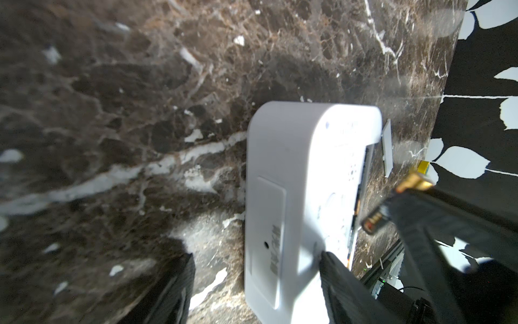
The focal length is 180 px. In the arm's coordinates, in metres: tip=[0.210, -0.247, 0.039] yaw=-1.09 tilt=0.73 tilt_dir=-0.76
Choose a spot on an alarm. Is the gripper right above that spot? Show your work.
Alarm: at (303, 196)
Spot straight below the gripper: (228, 235)
Gap right in the picture ≈ 0.010 m
Gap up in the picture ≈ 0.039 m
Picture right, in the arm's axes = (cos(yaw), sin(yaw)) = (cos(-1.09), sin(-1.09)) = (0.462, -0.887)
Picture up, in the arm's axes = (-sin(yaw), cos(yaw)) = (0.887, 0.462)
Move = gap right · picture right + gap up · picture up = 0.010 · (0.462, -0.887) + 0.039 · (0.887, 0.462) = (0.039, 0.009) m
Goal = tip + move = (0.210, -0.247) + (0.039, 0.009) = (0.249, -0.238) m
Distance to move = √(0.039² + 0.009²) = 0.040 m
Lined up (within 0.02 m)? 0.040 ≥ 0.02, so no
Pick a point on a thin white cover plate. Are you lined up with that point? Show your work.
Thin white cover plate: at (387, 148)
Spot straight below the gripper: (228, 235)
Gap right in the picture ≈ 0.271 m
Gap up in the picture ≈ 0.016 m
Picture right, in the arm's axes = (cos(yaw), sin(yaw)) = (cos(-1.09), sin(-1.09)) = (0.462, -0.887)
Picture up, in the arm's axes = (-sin(yaw), cos(yaw)) = (0.887, 0.462)
Move = gap right · picture right + gap up · picture up = 0.271 · (0.462, -0.887) + 0.016 · (0.887, 0.462) = (0.139, -0.233) m
Goal = tip + move = (0.210, -0.247) + (0.139, -0.233) = (0.349, -0.480) m
Distance to move = √(0.139² + (-0.233)²) = 0.271 m
Lined up (within 0.02 m)? 0.271 ≥ 0.02, so no
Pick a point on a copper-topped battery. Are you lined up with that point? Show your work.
Copper-topped battery: at (412, 184)
Spot straight below the gripper: (228, 235)
Gap right in the picture ≈ 0.069 m
Gap up in the picture ≈ 0.036 m
Picture right, in the arm's axes = (cos(yaw), sin(yaw)) = (cos(-1.09), sin(-1.09)) = (0.462, -0.887)
Picture up, in the arm's axes = (-sin(yaw), cos(yaw)) = (0.887, 0.462)
Move = gap right · picture right + gap up · picture up = 0.069 · (0.462, -0.887) + 0.036 · (0.887, 0.462) = (0.064, -0.045) m
Goal = tip + move = (0.210, -0.247) + (0.064, -0.045) = (0.274, -0.292) m
Distance to move = √(0.064² + (-0.045)²) = 0.078 m
Lined up (within 0.02 m)? 0.078 ≥ 0.02, so no
